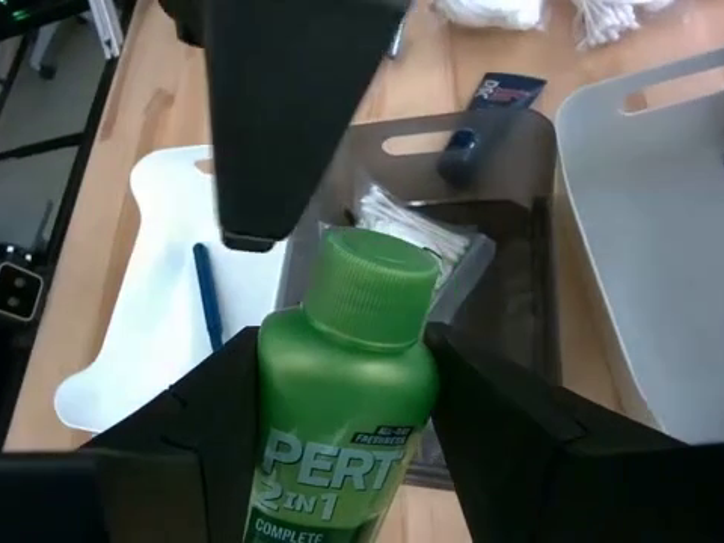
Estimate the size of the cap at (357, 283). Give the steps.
Actual size ≈ 2.2 cm
Edge pixels: (315, 269), (429, 307)
Size in the image = √((429 − 315)² + (307 − 269)²) = 120 px
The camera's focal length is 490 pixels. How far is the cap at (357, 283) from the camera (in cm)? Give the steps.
Distance = focal length × actual size / size in the image = 490 × 2.2 / 120 = 9.0 cm
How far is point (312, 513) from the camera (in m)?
0.09
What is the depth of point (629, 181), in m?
0.30
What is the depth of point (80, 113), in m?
2.09
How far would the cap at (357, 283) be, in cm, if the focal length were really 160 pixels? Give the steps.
Distance = focal length × actual size / size in the image = 160 × 2.2 / 120 = 2.9 cm
